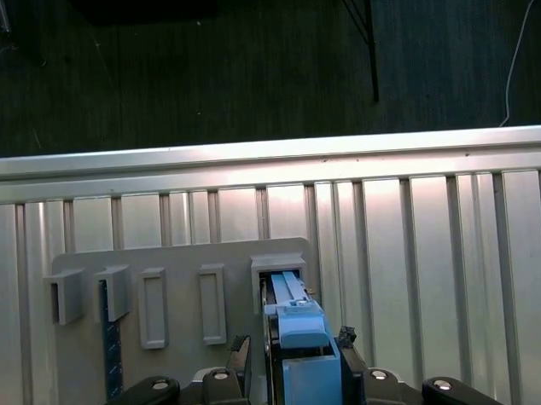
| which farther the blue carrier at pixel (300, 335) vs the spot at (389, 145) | The spot at (389, 145) |
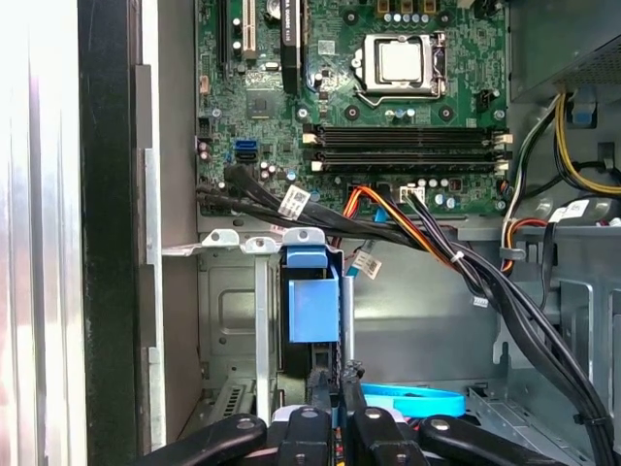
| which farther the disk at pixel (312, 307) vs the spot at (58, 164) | The spot at (58, 164) |
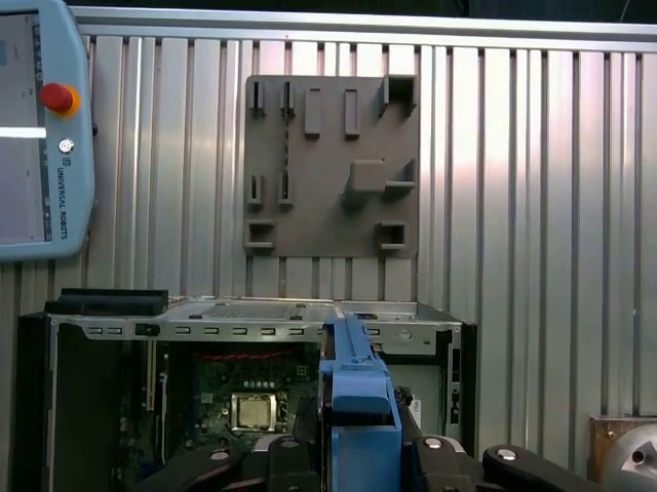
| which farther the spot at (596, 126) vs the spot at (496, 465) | The spot at (596, 126) |
